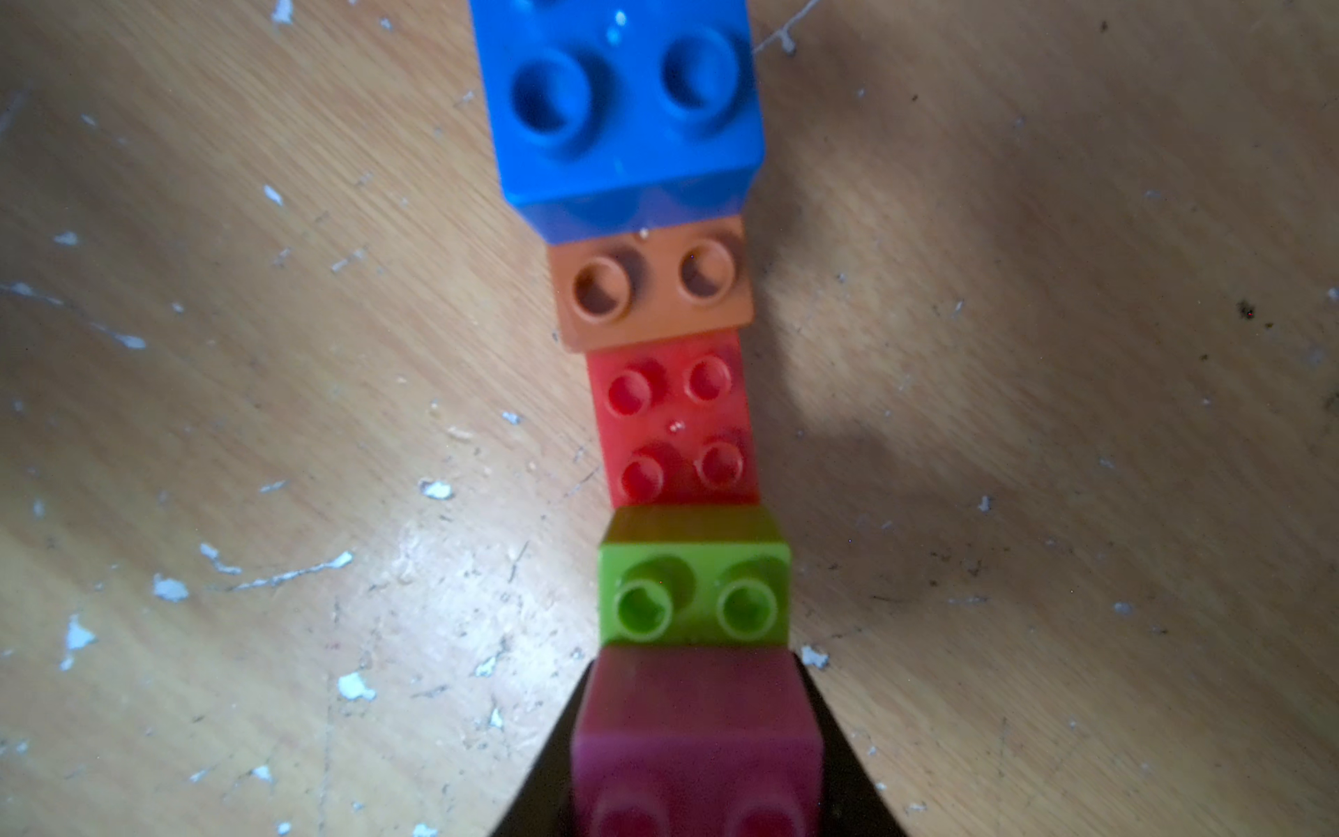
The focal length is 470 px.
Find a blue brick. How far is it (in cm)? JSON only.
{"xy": [602, 114], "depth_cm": 6.5}
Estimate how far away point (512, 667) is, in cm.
12.0
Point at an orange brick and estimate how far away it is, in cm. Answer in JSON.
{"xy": [662, 286], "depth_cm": 8.4}
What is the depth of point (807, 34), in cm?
10.9
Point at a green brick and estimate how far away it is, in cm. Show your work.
Location: (694, 565)
Opposite edges: (598, 575), (789, 575)
Size in the image = 789 - 598 = 191 px
Actual size ≈ 3.1 cm
Distance = focal length × actual size / size in the image = 470 × 3.1 / 191 = 7.6 cm
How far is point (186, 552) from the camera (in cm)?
11.5
